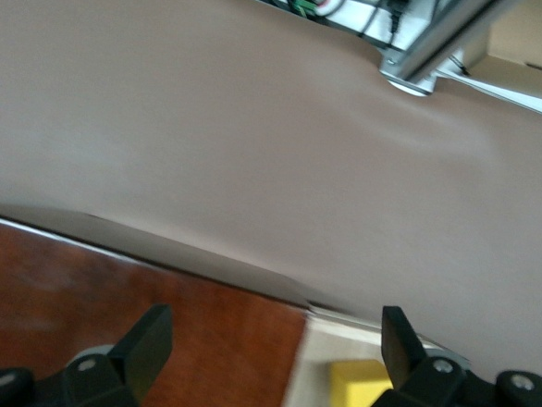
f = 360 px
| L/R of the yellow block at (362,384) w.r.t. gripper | right |
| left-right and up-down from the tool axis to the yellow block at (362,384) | right by 8.0 centimetres / down by 17.5 centimetres |
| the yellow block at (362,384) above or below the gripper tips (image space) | below |
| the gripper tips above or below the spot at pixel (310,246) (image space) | below |
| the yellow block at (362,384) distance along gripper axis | 21.8 centimetres |
